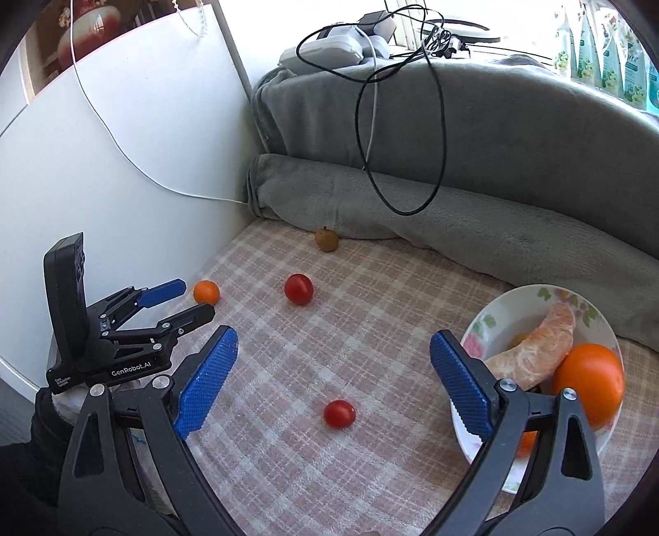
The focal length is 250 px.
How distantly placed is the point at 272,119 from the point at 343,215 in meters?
0.193

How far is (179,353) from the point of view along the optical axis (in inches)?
10.37

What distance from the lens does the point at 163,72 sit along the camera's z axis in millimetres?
220

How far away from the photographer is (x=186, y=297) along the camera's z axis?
33.4 cm

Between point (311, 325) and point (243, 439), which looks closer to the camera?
point (243, 439)

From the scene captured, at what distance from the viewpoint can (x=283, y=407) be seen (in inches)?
7.77

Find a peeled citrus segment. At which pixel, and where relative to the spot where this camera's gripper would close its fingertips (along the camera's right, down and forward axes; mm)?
[540, 351], offset (148, 28, -3)

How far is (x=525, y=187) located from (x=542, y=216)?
32 millimetres

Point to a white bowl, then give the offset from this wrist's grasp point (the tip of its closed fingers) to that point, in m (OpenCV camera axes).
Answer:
[480, 326], offset (0.119, 0.016, 0.044)

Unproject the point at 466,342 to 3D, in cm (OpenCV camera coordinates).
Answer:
(10.3, 6.3, 16.7)

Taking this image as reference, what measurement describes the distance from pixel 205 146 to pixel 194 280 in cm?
21.0

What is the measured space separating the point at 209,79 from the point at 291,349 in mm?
392

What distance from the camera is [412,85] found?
19.3 cm

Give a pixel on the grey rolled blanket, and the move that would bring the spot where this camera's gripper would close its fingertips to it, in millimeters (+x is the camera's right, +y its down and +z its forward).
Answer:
(474, 231), offset (132, -63, 80)

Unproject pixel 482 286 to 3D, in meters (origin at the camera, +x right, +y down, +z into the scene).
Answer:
(0.157, 0.027, 0.229)

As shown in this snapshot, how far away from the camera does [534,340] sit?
138 mm

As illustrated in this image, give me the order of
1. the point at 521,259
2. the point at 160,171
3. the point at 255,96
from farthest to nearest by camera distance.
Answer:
1. the point at 255,96
2. the point at 160,171
3. the point at 521,259

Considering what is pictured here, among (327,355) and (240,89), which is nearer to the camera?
(327,355)

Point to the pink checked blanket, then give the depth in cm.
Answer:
(371, 330), 23.3 cm

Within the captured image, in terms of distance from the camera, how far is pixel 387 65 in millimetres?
192

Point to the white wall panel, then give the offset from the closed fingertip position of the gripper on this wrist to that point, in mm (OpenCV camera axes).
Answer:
(124, 165), offset (-276, -162, 106)

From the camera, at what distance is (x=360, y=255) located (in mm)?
304
